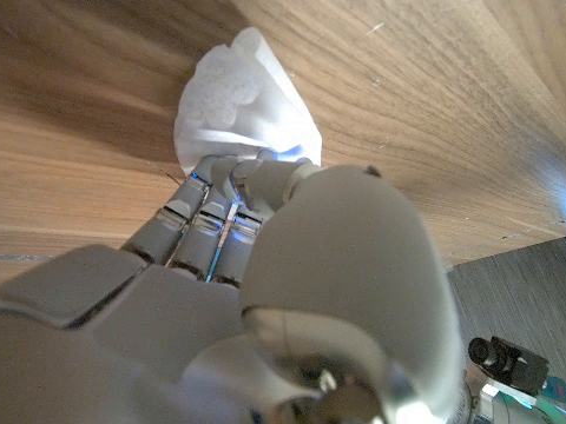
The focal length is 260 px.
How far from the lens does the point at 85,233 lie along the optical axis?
0.20 m

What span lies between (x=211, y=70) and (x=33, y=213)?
0.549ft

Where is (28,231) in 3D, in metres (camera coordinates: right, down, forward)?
(-0.197, 0.014, 0.185)

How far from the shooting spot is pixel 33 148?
0.406ft

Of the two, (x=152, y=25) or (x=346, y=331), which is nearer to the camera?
(x=346, y=331)

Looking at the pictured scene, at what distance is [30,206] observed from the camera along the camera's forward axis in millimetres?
160

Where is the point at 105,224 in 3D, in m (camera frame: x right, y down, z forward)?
(-0.143, 0.009, 0.197)

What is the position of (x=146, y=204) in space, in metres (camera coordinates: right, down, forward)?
(-0.101, -0.005, 0.185)

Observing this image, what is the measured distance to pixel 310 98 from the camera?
0.434ft

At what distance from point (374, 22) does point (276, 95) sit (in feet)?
0.15

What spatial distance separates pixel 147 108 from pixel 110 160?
0.05 m

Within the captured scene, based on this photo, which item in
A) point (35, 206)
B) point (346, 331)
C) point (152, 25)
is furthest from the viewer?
point (35, 206)

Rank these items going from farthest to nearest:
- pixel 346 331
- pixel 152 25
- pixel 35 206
pixel 35 206 → pixel 152 25 → pixel 346 331

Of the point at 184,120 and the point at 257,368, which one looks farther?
the point at 184,120

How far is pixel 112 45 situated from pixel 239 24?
0.05 meters

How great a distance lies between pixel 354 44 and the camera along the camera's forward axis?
118 millimetres

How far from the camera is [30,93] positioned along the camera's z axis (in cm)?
10.1

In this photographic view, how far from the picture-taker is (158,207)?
193mm

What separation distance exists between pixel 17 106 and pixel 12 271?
0.23 meters

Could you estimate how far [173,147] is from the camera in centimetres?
14.4

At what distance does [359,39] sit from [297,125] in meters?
0.04

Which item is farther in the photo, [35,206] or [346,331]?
[35,206]

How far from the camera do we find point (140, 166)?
0.15 metres
